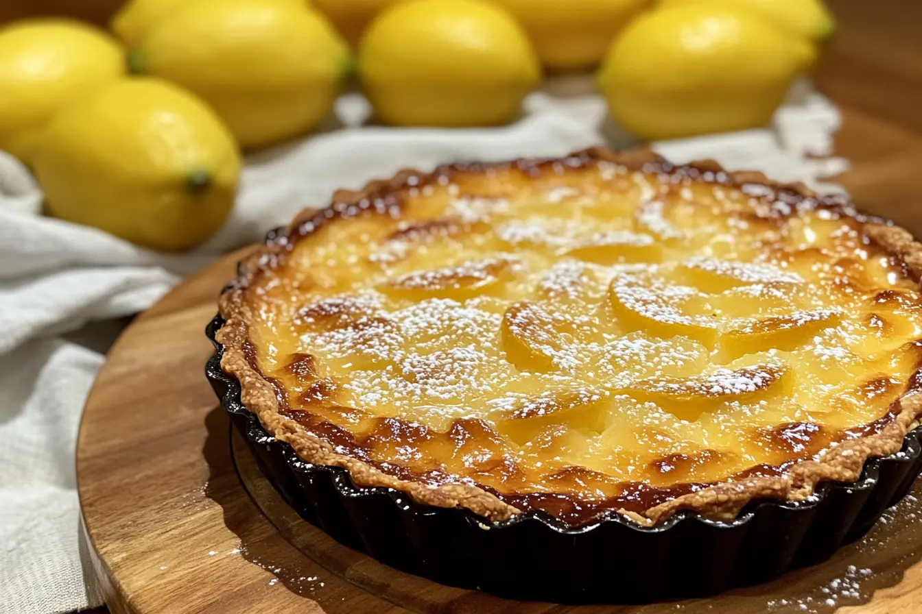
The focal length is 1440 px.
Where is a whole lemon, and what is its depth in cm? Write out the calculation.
Location: (700, 70)
Edges: (600, 85), (814, 55)
Span in the image = √((814 - 600)² + (85 - 55)²) = 216 px
True span ≈ 8.4 cm
Distance = focal length · true span / span in the image = 1440 · 8.4 / 216 = 56.0 cm
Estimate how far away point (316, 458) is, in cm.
38.3
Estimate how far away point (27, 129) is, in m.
0.536
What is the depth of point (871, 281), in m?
0.439
